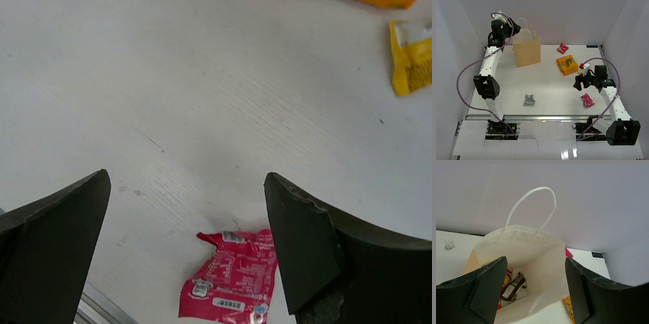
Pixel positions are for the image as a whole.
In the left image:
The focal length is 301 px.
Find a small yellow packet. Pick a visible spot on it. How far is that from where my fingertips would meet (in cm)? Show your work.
Where the fingertips would meet: pixel (186, 178), depth ≈ 14.9 cm
Small yellow packet: pixel (416, 64), depth ≈ 24.7 cm
Forward = object depth − fingertip depth = 24.7 − 14.9 = 9.8 cm
Right of the fingertips ≈ 18.8 cm
Down from the fingertips ≈ -8.4 cm
Straight-line distance = √(forward² + right² + down²) = √(9.8² + 18.8² + (-8.4)²) = 22.8 cm
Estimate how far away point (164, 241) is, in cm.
29.3
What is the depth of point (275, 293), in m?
0.284
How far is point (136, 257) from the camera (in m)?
0.297
